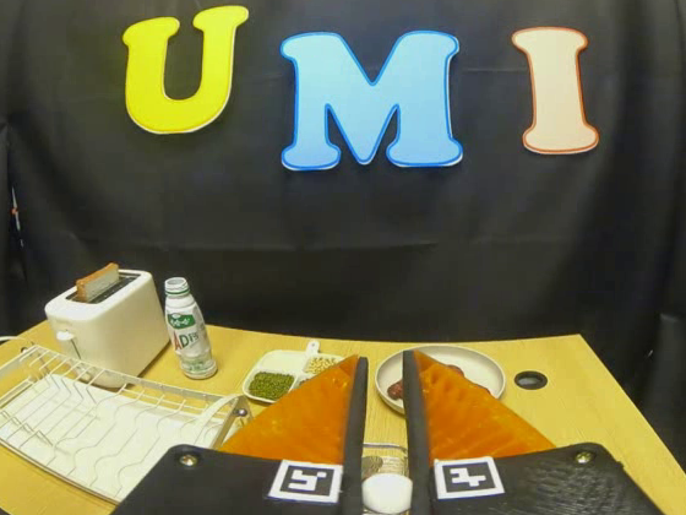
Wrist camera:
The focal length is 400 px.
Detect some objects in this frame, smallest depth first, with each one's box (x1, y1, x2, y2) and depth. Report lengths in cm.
1. white toaster: [45, 270, 170, 376]; 50.7 cm
2. white bottle: [164, 277, 218, 379]; 53.0 cm
3. white round plate: [374, 345, 506, 412]; 61.4 cm
4. white divided dish: [240, 341, 320, 405]; 62.0 cm
5. yellow letter U: [123, 6, 247, 134]; 74.4 cm
6. blue letter M: [281, 31, 463, 170]; 76.5 cm

